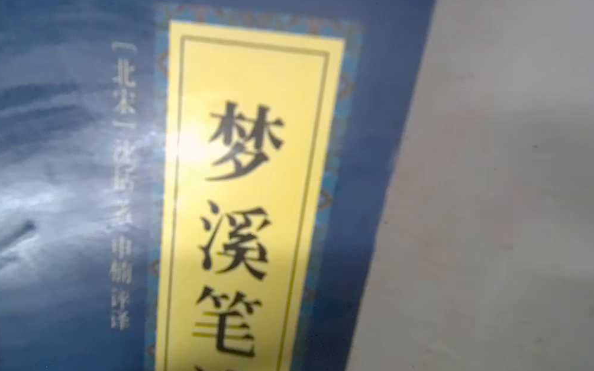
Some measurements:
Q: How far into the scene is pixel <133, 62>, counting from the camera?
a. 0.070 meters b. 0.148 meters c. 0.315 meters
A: a. 0.070 meters
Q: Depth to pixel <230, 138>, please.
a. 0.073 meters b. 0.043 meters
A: a. 0.073 meters
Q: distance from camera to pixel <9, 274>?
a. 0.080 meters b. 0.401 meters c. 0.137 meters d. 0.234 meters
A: a. 0.080 meters
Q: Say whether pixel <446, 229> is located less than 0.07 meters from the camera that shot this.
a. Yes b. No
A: b. No
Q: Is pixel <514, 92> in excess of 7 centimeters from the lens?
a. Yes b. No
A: a. Yes
